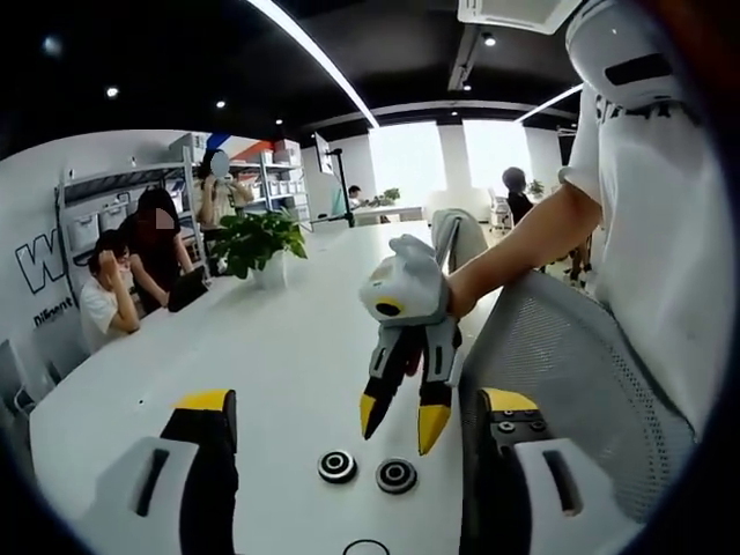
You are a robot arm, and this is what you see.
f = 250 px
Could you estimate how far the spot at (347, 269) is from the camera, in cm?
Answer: 92 cm
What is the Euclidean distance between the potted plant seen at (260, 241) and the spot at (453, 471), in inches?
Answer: 32 in
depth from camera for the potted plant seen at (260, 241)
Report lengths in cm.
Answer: 78 cm
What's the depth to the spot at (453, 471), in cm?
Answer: 19 cm
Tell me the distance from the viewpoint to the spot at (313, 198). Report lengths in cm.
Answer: 549 cm
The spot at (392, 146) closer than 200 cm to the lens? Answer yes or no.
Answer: No
